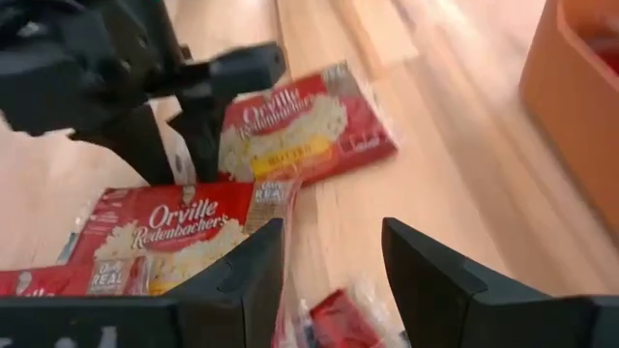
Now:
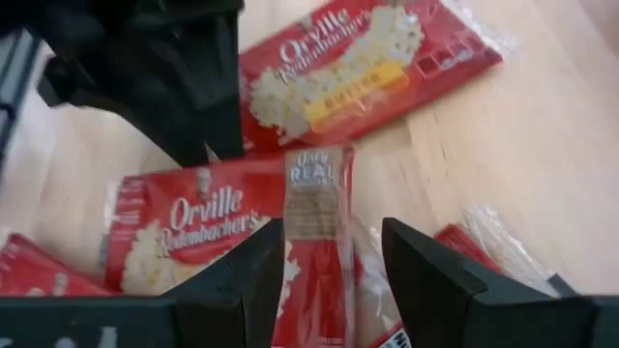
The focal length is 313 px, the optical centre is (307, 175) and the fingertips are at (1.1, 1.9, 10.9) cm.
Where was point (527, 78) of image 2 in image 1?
[413, 167]
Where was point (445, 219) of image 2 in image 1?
[336, 284]
